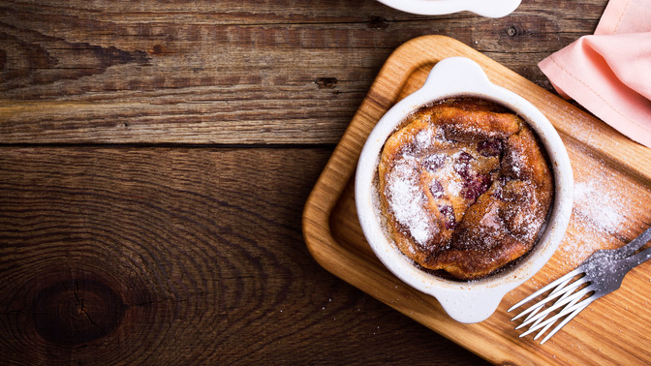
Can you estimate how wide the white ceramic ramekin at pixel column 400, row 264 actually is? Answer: 12 centimetres
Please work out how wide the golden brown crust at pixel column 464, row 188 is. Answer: 9 centimetres
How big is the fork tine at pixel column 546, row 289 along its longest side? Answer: 5 centimetres
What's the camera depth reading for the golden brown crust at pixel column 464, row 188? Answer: 39 centimetres
